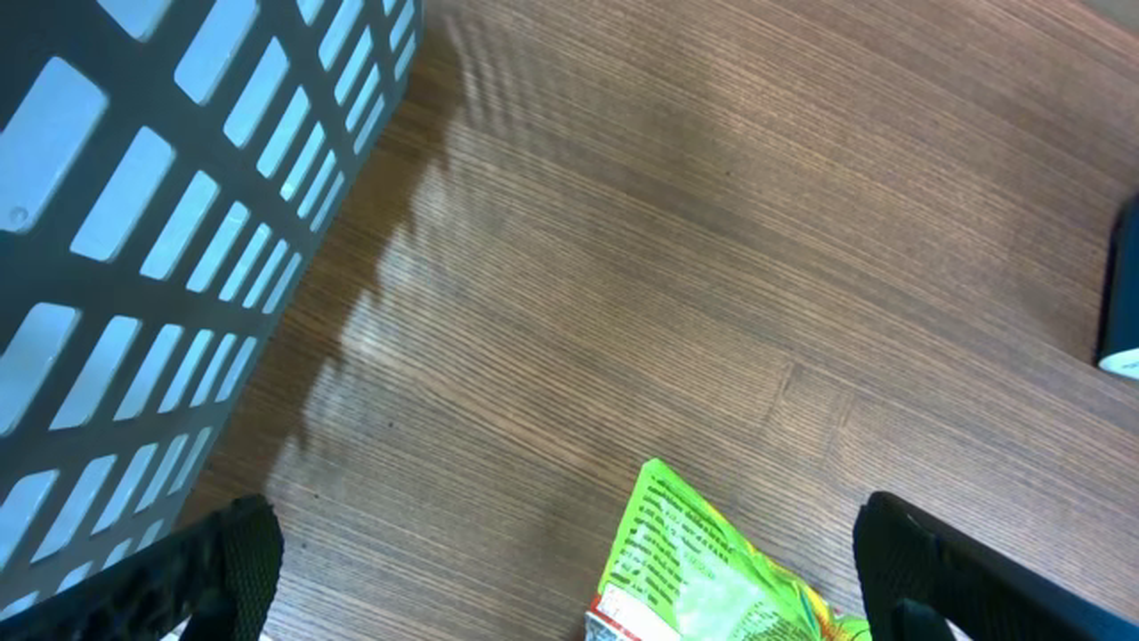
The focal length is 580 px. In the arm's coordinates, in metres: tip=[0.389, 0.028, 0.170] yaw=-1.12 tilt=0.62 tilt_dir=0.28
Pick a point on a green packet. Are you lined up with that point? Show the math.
Green packet: pixel (694, 586)
Spot straight below the gripper: (524, 453)
Gap right in the image ≈ 0.074 m
Gap up in the image ≈ -0.056 m
Image right, in the arm's axes = (cos(yaw), sin(yaw)) = (cos(-1.12), sin(-1.12)) = (0.436, -0.900)
Image up, in the arm's axes = (-sin(yaw), cos(yaw)) = (0.900, 0.436)
Move = gap right · image right + gap up · image up = 0.074 · (0.436, -0.900) + (-0.056) · (0.900, 0.436) = (-0.018, -0.091) m
New position = tip + move = (0.389, 0.028) + (-0.018, -0.091) = (0.371, -0.063) m
Distance to move = √((-0.018)² + (-0.091)²) = 0.093 m
Lined up (within 0.02 m)? 0.093 ≥ 0.02, so no
